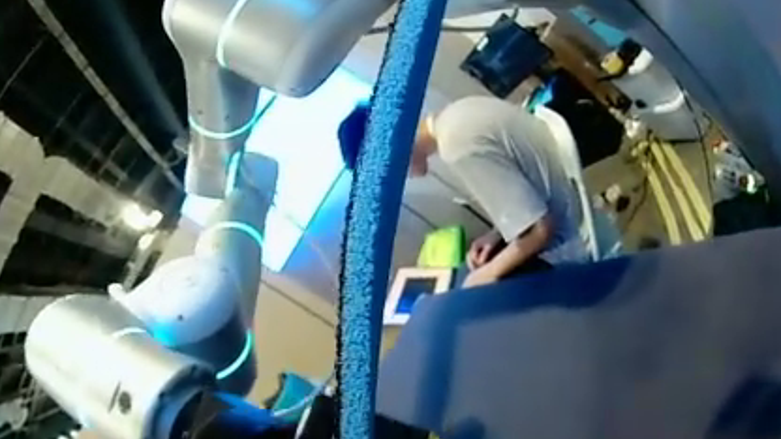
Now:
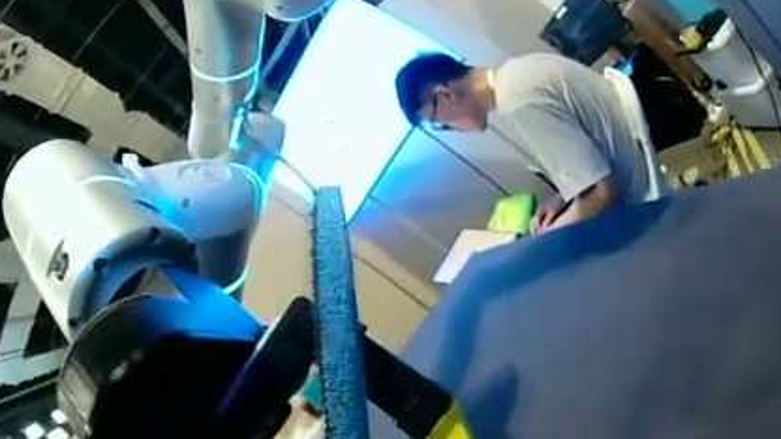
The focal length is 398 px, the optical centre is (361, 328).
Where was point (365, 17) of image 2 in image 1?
hidden
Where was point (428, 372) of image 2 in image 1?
[411, 418]
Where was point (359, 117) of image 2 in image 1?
[288, 161]
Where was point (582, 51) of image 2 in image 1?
[503, 80]
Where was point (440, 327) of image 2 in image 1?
[404, 372]
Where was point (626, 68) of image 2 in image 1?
[545, 94]
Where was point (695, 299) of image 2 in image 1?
[660, 352]
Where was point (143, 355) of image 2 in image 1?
moved
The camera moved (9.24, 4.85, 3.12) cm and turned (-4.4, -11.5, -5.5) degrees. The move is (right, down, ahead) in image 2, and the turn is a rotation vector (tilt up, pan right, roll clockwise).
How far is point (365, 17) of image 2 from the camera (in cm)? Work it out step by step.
In image 1: hidden, so can't triangulate
Depth ≈ 134.9 cm
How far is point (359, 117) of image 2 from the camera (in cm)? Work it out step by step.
In image 1: (288, 161)
Lens distortion: too large to triangulate
Depth ≈ 165.9 cm
